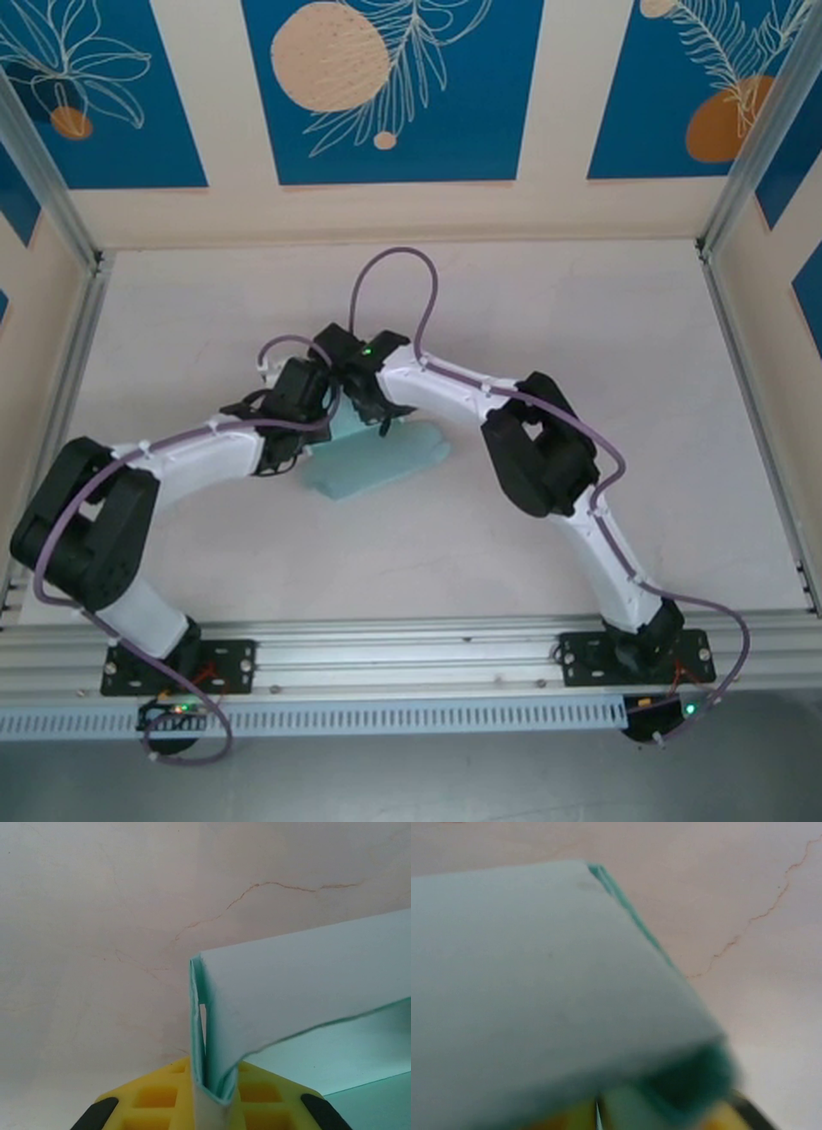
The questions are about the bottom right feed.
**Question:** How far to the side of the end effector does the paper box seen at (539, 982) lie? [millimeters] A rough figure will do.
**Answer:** Roughly 28 millimeters to the left.

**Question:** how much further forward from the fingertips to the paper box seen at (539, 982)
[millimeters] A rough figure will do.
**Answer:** 10 millimeters forward.

